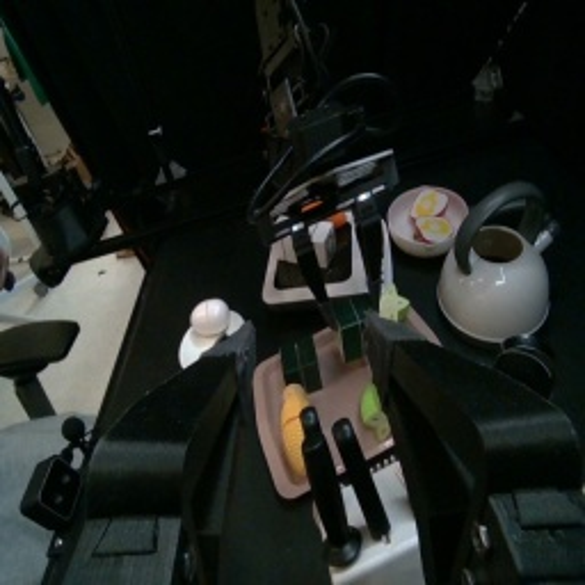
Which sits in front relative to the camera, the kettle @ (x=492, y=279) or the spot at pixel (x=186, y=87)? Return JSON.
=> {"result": "kettle @ (x=492, y=279)"}
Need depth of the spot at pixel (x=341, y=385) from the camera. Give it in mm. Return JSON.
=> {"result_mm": 418}
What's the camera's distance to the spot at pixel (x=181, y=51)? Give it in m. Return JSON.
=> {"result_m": 0.790}
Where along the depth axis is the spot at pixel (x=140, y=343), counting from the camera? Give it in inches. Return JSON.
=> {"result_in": 22.0}
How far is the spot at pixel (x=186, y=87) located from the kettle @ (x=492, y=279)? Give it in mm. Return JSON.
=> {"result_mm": 728}
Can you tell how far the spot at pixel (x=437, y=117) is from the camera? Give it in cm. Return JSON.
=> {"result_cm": 78.6}
